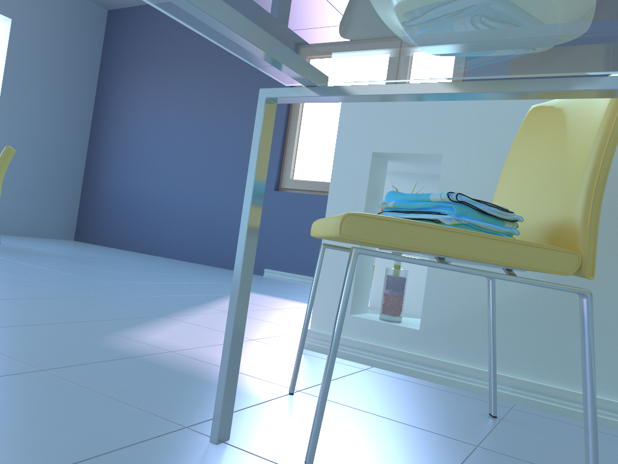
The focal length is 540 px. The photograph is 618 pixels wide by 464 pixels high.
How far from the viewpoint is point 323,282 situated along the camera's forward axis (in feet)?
5.40

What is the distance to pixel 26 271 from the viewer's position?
258 centimetres

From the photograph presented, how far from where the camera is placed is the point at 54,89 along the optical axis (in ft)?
17.5

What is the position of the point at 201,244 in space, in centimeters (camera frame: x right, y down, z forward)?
(-97, 12, 480)

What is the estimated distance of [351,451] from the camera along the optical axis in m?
0.87

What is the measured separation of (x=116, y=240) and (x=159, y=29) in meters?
2.14

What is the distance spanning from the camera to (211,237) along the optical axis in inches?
187

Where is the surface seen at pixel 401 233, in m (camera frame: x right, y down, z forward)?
(0.14, 0.00, 0.79)

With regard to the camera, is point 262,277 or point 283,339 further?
point 262,277

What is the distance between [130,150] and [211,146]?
107 cm

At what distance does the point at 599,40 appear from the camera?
1.85 feet

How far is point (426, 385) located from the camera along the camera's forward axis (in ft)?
4.59

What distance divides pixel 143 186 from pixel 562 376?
460 cm

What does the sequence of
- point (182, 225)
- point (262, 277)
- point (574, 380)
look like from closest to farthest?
point (574, 380) → point (262, 277) → point (182, 225)

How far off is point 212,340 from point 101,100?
190 inches

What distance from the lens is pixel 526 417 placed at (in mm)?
1225

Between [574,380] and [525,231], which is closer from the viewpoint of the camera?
[525,231]

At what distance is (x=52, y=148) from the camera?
212 inches

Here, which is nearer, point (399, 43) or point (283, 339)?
point (399, 43)

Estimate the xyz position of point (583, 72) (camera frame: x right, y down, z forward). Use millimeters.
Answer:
(337, -195, 656)

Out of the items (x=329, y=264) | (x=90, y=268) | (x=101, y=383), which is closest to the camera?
(x=101, y=383)

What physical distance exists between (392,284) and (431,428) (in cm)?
55

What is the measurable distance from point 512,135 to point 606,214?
0.99ft
